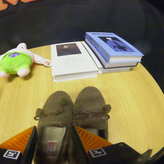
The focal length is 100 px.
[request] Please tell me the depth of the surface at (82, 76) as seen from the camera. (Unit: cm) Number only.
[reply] 37.6
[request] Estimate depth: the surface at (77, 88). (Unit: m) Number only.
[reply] 0.342
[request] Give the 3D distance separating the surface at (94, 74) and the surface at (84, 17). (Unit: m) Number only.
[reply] 0.487
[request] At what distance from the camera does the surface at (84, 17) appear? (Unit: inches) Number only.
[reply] 20.6
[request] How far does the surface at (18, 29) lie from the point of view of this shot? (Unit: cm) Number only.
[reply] 46.6
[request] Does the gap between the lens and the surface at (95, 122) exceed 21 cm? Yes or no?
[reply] No.
